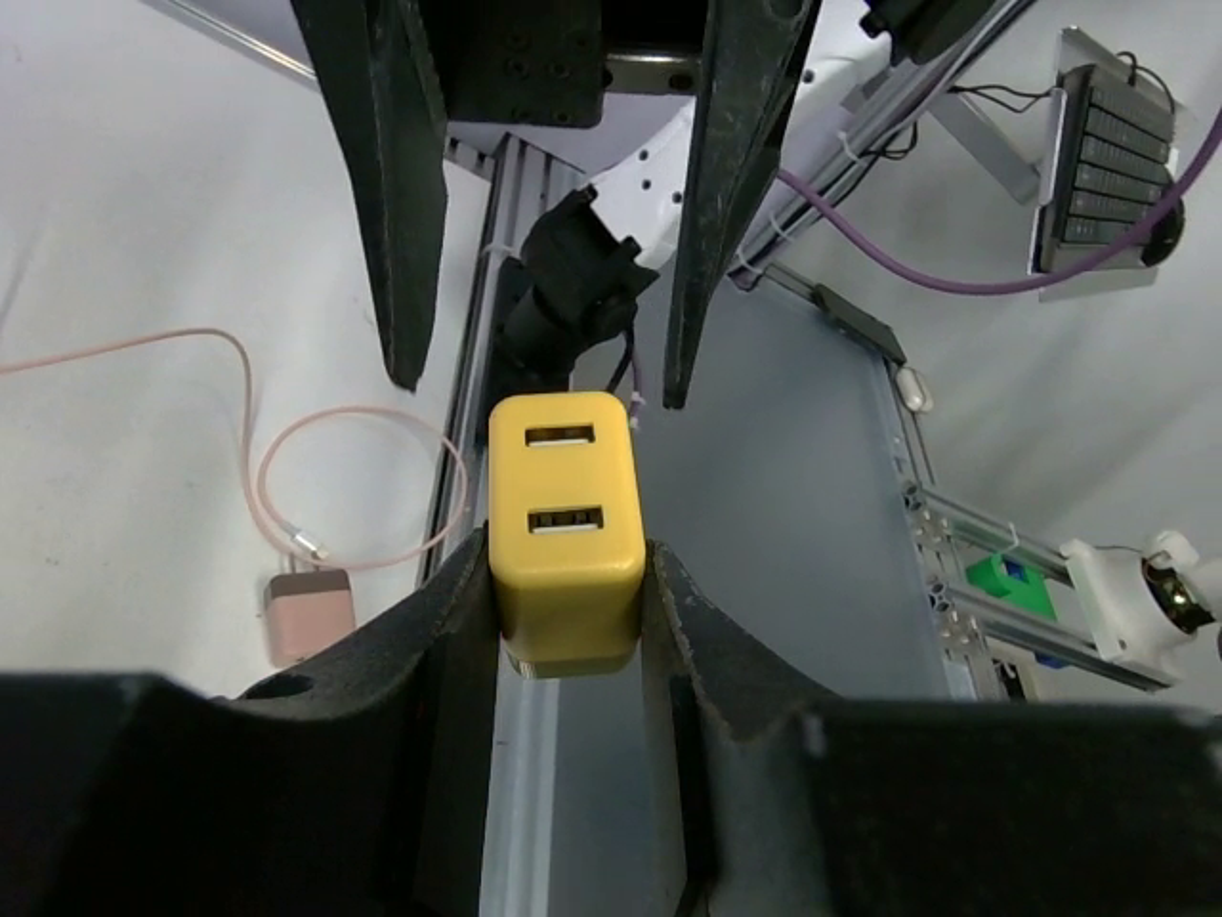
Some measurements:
1. How long is it, the yellow plug near [566, 530]? Use a full sentence.
A ruler laid along the yellow plug near [566, 530] would read about 51 mm.
